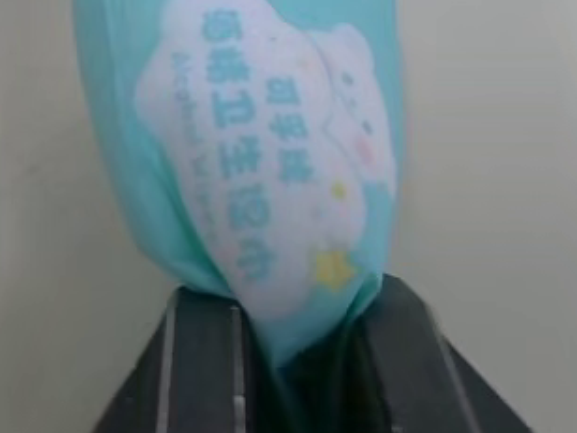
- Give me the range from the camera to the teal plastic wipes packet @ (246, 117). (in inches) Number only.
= 3.1
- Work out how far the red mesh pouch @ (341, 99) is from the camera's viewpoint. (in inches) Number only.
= No red mesh pouch in this image
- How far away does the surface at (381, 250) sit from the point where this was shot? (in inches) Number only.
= 3.1
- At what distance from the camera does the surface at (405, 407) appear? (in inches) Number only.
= 2.6
